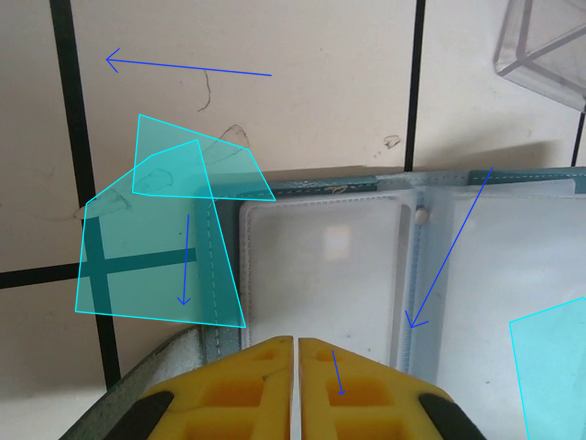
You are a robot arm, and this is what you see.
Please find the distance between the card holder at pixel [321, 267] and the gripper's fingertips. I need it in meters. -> 0.029 metres
